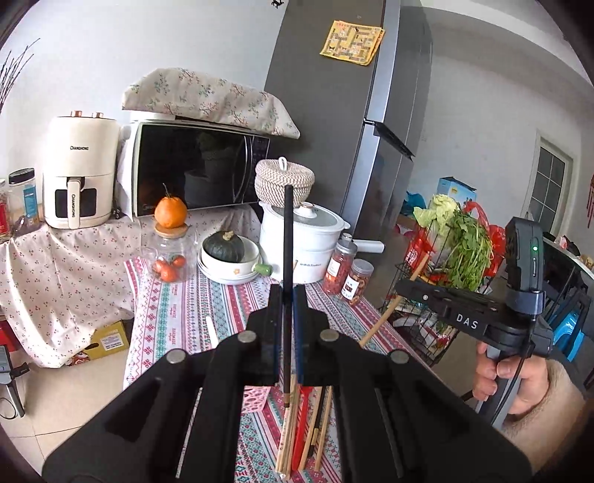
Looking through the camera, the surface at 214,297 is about 49.6 centimeters away.
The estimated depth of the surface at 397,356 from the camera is 6.3 centimeters.
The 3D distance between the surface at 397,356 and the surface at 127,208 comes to 68.3 centimeters.
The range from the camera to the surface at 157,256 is 46.5 centimeters.
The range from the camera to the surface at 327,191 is 84.3 centimeters.
